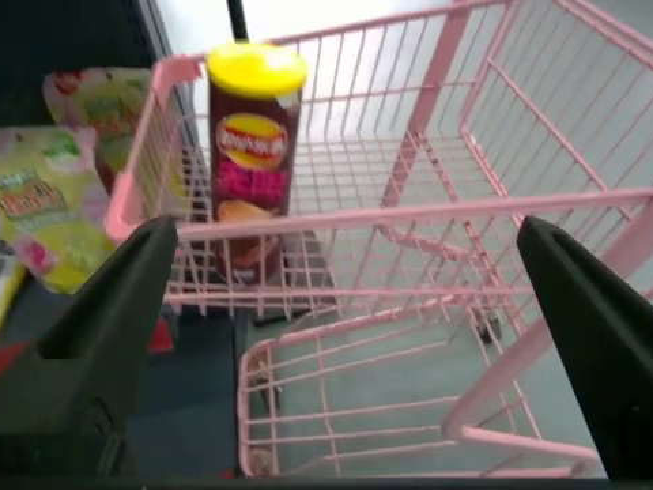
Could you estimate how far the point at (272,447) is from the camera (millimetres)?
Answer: 809 mm
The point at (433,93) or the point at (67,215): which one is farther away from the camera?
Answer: The point at (433,93)
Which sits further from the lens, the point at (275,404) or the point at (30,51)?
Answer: The point at (275,404)
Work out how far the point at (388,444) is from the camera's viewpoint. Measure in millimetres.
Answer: 872 mm
